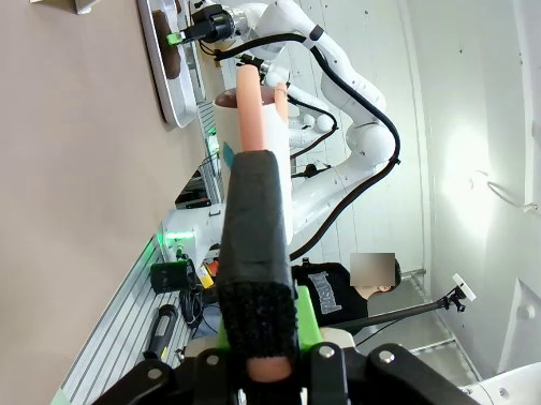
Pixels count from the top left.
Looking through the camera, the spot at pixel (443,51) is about 3.11 meters away.
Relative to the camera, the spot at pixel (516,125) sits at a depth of 2.28 meters.
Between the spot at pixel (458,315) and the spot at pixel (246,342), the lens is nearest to the spot at pixel (246,342).
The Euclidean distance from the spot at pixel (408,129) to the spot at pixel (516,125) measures 1.86 meters.
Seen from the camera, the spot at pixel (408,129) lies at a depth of 4.11 meters.
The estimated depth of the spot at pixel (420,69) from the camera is 3.73 meters.
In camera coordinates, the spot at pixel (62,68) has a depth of 0.39 meters.
